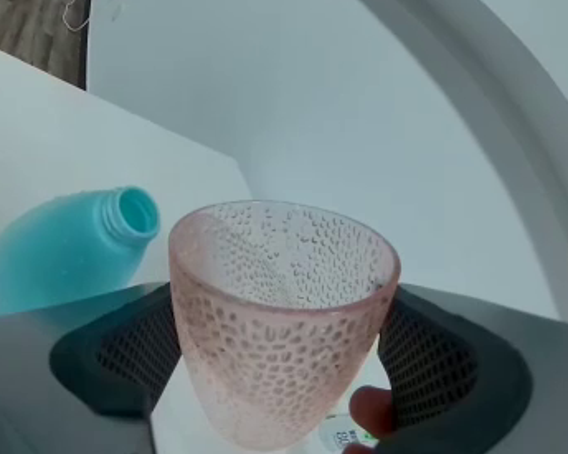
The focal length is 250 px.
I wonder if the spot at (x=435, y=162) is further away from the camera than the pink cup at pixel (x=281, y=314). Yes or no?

yes

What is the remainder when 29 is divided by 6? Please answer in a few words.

The remainder is 5

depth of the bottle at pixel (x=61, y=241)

96 mm

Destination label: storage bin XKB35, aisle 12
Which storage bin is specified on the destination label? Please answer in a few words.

Storage bin XKB35

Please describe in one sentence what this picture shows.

A dark gripper holds a translucent pink cup with a dimpled texture above a white surface, with an open teal bottle lying to the left.

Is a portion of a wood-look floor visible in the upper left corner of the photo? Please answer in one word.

Yes

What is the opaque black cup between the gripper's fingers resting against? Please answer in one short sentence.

The cup between the gripper's fingers is not opaque black but translucent pale pink.

